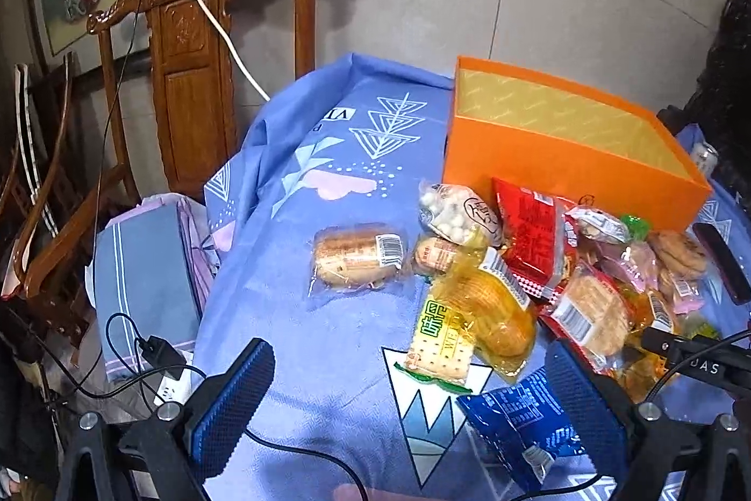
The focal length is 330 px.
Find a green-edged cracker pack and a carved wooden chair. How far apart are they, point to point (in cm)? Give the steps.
Green-edged cracker pack: pixel (441, 347), depth ≈ 24.6 cm
Carved wooden chair: pixel (199, 57), depth ≈ 45.6 cm
Difference in the image plane ≈ 61.1 cm
Depth difference = 45.6 - 24.6 = 21.0 cm
Straight-line distance = sqrt(difference in the image plane^2 + depth difference^2) = sqrt(61.1^2 + 21.0^2) = 64.6 cm
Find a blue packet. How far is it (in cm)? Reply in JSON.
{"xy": [522, 423], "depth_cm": 18.7}
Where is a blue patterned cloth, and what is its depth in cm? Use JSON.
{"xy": [317, 337], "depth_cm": 26.2}
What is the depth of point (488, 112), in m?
0.48
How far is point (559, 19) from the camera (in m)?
0.47
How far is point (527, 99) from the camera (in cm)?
45.4
